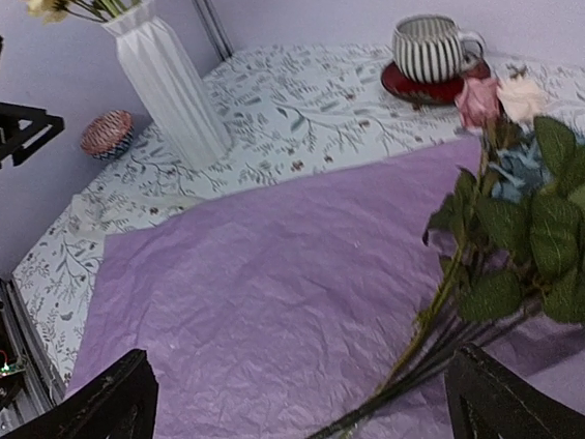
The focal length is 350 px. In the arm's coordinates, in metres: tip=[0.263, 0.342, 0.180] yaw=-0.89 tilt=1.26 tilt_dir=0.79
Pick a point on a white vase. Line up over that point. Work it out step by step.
White vase: at (153, 58)
Going straight down, the gripper lands at: (377, 428)
Error right in the image ≈ -0.171 m
Error up in the image ≈ 0.345 m
Image right, in the arm's axes = (cos(yaw), sin(yaw)) = (cos(-0.89), sin(-0.89)) = (0.629, -0.777)
Image up, in the arm's axes = (-sin(yaw), cos(yaw)) = (0.777, 0.629)
Move = error right × image right + error up × image up = -0.171 × (0.629, -0.777) + 0.345 × (0.777, 0.629) = (0.161, 0.350) m
New position = tip + move = (0.263, 0.342) + (0.161, 0.350) = (0.424, 0.692) m
Length of the move = √(0.161² + 0.350²) = 0.385 m
Lined up already (within 0.02 m)? 0.385 ≥ 0.02, so no
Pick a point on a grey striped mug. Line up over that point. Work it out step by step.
Grey striped mug: at (430, 50)
Going straight down, the gripper lands at: (377, 428)
Error right in the image ≈ 0.146 m
Error up in the image ≈ 0.377 m
Image right, in the arm's axes = (cos(yaw), sin(yaw)) = (cos(-0.89), sin(-0.89)) = (0.629, -0.777)
Image up, in the arm's axes = (-sin(yaw), cos(yaw)) = (0.777, 0.629)
Move = error right × image right + error up × image up = 0.146 × (0.629, -0.777) + 0.377 × (0.777, 0.629) = (0.385, 0.124) m
New position = tip + move = (0.263, 0.342) + (0.385, 0.124) = (0.648, 0.466) m
Length of the move = √(0.385² + 0.124²) = 0.404 m
Lined up already (within 0.02 m)? 0.404 ≥ 0.02, so no
